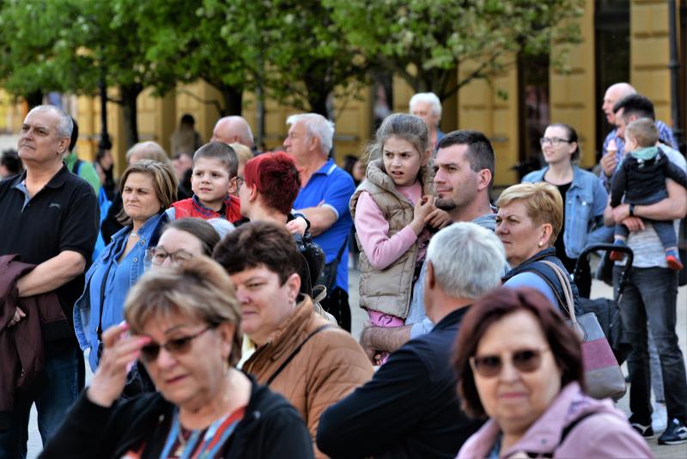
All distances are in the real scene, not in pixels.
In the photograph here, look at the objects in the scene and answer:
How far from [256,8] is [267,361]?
37.3m

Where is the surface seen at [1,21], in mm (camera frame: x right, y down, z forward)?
(-6716, -4087, 53969)

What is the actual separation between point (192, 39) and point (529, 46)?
27.7 feet

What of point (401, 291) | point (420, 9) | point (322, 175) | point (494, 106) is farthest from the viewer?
point (494, 106)

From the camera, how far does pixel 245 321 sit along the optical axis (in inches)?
349

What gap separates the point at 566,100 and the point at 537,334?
144 ft

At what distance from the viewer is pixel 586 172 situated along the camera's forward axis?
18812mm

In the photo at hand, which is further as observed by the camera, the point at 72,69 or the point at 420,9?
the point at 72,69

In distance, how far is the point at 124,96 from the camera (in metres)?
57.2

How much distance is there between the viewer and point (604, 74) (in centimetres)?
4894

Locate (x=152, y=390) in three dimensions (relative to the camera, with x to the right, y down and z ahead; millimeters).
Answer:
(-723, 609, 10406)

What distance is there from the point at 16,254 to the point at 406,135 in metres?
2.02

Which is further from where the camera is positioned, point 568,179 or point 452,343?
point 568,179

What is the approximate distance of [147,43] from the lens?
51.4 metres

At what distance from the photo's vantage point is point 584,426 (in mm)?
6215

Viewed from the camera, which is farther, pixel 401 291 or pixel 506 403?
pixel 401 291

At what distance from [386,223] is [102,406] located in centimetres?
626

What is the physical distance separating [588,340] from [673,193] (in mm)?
6072

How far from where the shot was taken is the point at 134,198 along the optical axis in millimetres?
13516

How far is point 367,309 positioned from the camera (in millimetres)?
13398

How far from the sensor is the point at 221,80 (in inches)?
2050

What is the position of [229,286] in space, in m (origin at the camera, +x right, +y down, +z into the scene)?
(-0.31, 0.15, 7.45)

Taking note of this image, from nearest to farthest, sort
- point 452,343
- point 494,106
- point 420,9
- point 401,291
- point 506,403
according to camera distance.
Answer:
point 506,403 < point 452,343 < point 401,291 < point 420,9 < point 494,106
